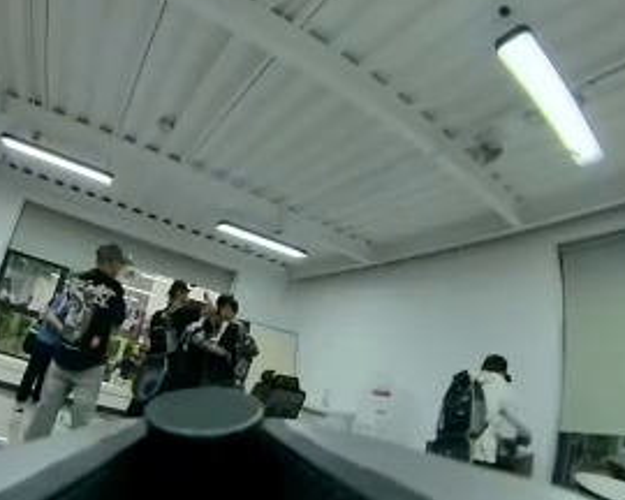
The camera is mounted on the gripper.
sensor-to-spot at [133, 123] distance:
8.9 feet.
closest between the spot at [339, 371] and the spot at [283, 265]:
The spot at [339, 371].
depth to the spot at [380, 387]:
12.2 feet.
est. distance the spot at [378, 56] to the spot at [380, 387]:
10.3 feet.
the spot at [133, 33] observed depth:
6.0 feet.
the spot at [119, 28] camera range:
5.8 feet.
